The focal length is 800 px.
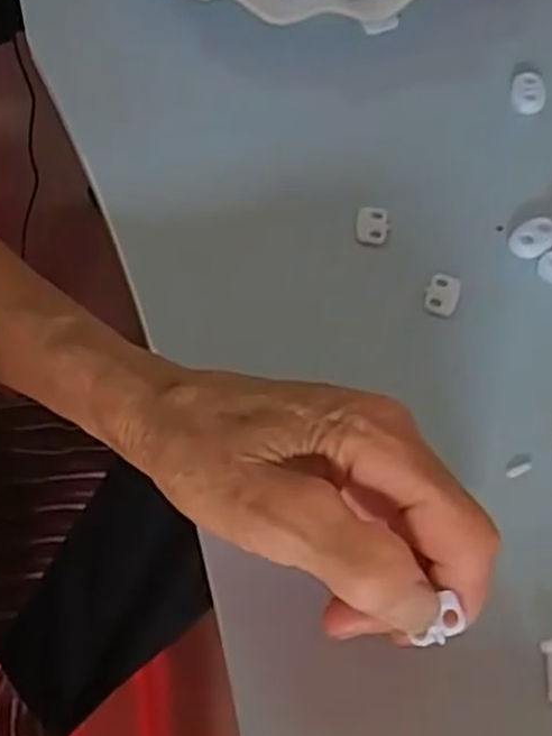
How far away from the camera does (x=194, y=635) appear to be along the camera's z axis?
2.913 ft

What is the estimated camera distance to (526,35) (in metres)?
0.404

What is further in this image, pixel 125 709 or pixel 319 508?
pixel 125 709

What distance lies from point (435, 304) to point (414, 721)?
6.24 inches

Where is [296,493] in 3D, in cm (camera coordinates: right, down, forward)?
(0.5, 3.5, 22.4)

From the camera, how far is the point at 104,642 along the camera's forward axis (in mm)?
448

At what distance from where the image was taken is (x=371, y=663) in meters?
0.256

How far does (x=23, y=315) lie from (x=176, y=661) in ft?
2.260

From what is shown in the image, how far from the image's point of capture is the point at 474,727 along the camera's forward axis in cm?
25.4

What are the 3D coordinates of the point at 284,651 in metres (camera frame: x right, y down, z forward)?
(0.002, 0.090, 0.257)

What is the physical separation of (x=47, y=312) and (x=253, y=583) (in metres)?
0.121

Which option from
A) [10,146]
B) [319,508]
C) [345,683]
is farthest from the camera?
[10,146]

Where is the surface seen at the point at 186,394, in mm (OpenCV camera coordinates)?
(-28, 8, 245)

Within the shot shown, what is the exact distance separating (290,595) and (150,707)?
0.700m

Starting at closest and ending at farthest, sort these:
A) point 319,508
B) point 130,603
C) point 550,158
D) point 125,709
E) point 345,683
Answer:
point 319,508
point 345,683
point 550,158
point 130,603
point 125,709

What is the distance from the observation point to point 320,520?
0.727 ft

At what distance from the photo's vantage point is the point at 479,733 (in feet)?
0.834

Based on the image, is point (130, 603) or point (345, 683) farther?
point (130, 603)

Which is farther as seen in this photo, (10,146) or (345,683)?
(10,146)

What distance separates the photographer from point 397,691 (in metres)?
0.255

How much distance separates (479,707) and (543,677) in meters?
0.024

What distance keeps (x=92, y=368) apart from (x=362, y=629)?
119 millimetres

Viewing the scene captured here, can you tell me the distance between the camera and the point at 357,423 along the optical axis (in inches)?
9.13
